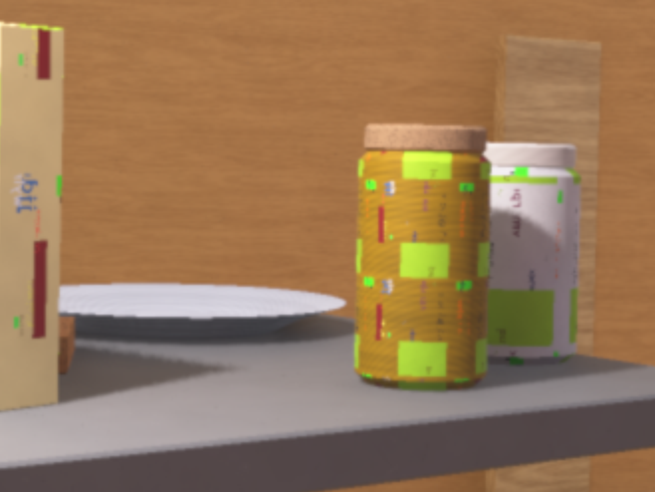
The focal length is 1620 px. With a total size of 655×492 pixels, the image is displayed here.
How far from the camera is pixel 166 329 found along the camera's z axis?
3.577 ft

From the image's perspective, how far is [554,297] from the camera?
101.4 centimetres

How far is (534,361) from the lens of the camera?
1.015m

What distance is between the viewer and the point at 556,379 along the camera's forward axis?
3.141ft

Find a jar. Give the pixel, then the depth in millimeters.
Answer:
(532, 253), 1007 millimeters

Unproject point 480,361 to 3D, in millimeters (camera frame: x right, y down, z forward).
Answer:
(86, 64, 909)

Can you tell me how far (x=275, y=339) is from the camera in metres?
1.121

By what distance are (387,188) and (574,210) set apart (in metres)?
0.181

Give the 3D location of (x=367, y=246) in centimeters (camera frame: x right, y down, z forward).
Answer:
(2.2, 0.0, 90.5)

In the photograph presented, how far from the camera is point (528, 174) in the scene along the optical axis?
1.004 metres

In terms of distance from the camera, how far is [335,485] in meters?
0.773

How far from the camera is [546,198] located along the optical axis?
1.007 meters

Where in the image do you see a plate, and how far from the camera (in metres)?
(188, 305), 1.265 metres
